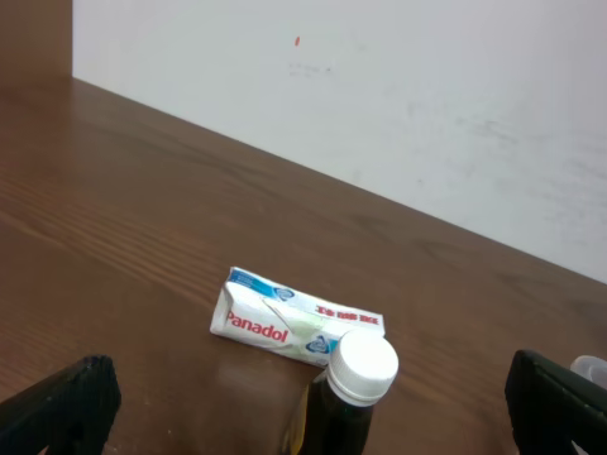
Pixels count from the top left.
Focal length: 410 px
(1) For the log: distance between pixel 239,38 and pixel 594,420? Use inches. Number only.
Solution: 24.2
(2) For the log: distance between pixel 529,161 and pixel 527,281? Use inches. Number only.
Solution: 6.3
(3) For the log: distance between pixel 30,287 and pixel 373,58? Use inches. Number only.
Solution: 18.5
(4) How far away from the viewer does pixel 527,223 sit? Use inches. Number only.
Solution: 23.1
